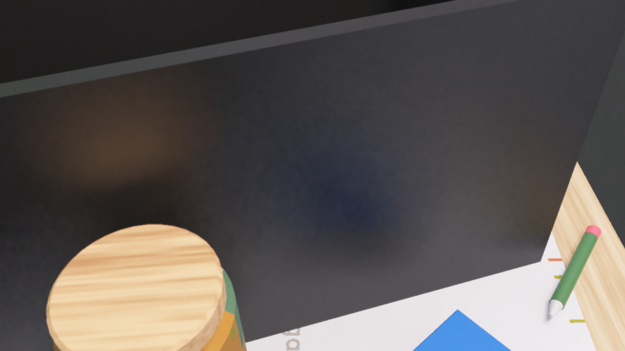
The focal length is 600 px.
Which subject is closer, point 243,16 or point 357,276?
point 357,276

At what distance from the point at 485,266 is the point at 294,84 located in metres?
0.225

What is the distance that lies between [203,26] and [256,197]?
0.253 metres

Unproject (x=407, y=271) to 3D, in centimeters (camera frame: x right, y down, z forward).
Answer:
(6.3, 6.4, 39.9)

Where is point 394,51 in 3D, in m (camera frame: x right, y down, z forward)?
(0.038, -0.057, 0.276)

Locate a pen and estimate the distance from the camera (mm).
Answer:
(573, 270), 421 mm

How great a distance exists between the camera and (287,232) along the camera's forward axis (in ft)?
1.111

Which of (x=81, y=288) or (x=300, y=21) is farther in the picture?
(x=300, y=21)

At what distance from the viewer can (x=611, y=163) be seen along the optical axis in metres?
1.024

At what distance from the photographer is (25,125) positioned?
0.812 ft

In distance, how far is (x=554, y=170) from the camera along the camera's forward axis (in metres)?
0.372

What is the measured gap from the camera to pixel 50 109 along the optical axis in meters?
0.246

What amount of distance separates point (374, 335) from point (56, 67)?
337mm

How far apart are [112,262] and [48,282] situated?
0.072m

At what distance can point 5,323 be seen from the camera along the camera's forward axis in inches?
12.70

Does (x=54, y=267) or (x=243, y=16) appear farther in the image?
(x=243, y=16)

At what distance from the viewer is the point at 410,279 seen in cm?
40.7

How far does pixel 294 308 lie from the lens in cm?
39.1
